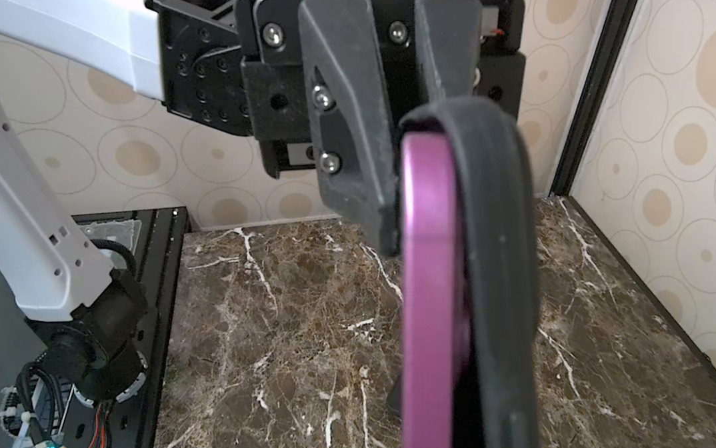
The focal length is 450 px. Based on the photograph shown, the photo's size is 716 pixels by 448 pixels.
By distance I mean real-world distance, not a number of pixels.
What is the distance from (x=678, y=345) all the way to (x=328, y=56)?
2.277 ft

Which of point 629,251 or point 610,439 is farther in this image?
point 629,251

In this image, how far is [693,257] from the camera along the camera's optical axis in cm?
61.3

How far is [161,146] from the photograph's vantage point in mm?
736

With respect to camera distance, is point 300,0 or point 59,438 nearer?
point 300,0

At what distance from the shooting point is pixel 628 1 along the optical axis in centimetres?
68.6

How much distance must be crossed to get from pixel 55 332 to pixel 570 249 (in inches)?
27.68

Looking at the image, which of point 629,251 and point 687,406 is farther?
point 629,251

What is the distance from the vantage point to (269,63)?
155 millimetres

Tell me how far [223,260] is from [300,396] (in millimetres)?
255

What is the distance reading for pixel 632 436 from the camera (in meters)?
0.492

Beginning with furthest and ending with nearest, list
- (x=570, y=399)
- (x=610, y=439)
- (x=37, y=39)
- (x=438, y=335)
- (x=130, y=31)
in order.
(x=570, y=399) → (x=610, y=439) → (x=37, y=39) → (x=130, y=31) → (x=438, y=335)

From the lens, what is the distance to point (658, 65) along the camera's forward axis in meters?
0.655

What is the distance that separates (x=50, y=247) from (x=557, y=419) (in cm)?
54.2

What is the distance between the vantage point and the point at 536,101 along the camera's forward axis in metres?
0.798

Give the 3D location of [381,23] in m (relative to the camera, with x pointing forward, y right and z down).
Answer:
(0.146, 0.009, -0.060)

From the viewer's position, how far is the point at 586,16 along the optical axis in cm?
71.7

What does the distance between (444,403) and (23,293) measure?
1.483 feet

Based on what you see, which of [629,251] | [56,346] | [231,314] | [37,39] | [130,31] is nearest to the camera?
[130,31]

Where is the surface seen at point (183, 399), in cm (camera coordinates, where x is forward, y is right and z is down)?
(54.5, -19.3, 19.0)

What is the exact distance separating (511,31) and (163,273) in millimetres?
637

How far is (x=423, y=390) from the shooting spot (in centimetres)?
6.7

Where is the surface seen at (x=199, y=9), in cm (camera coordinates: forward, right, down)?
(24.0, -7.6, -9.9)
